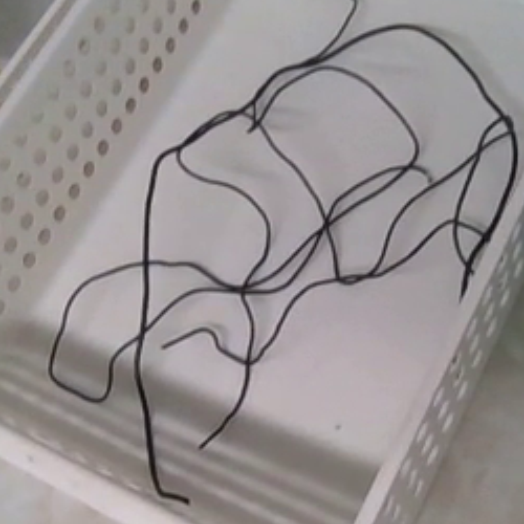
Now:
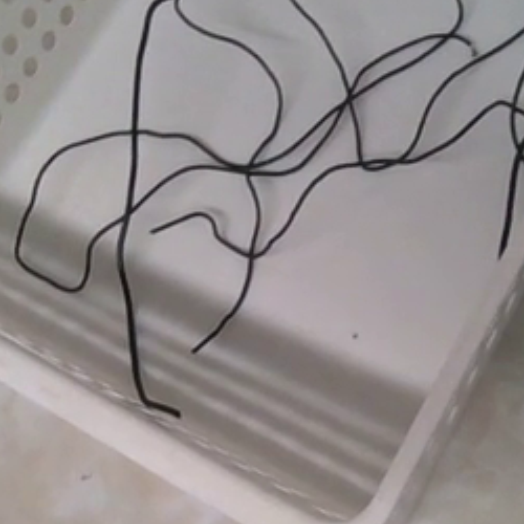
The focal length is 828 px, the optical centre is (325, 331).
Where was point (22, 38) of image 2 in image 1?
[52, 190]
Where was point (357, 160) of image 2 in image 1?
[334, 276]
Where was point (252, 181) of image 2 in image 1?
[246, 299]
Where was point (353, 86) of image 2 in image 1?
[328, 215]
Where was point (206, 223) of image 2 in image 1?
[209, 336]
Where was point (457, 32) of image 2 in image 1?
[415, 163]
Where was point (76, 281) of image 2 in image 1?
[101, 393]
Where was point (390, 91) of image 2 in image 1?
[360, 216]
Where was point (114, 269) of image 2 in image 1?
[132, 379]
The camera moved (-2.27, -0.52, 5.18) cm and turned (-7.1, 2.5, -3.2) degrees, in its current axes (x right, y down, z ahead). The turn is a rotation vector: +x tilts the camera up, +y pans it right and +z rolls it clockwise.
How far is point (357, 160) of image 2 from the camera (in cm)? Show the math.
Same point in image 1: (334, 276)
Lens distortion: small
With the camera's turn undone = (334, 276) rotated by (7.1, -2.5, 3.2) degrees = (304, 171)
Parallax in x = 304 - 357 = -53 px
Pixels from centre = 304 - 325 = -21 px
Depth = (focal length * move right - pixels from centre * move ahead) / parallax = (828 * (-2.27) - (-21) * 5.18) / (-53) = (-1879.56 - (-108.78)) / (-53) = -1770.78 / (-53) = 33.4 cm
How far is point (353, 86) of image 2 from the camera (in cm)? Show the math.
Same point in image 1: (328, 215)
Lens distortion: small
With the camera's turn undone = (328, 215) rotated by (7.1, -2.5, 3.2) degrees = (301, 107)
Parallax in x = 301 - 353 = -52 px
Pixels from centre = 301 - 325 = -24 px
Depth = (focal length * move right - pixels from centre * move ahead) / parallax = (828 * (-2.27) - (-24) * 5.18) / (-52) = (-1879.56 - (-124.32)) / (-52) = -1755.24 / (-52) = 33.8 cm
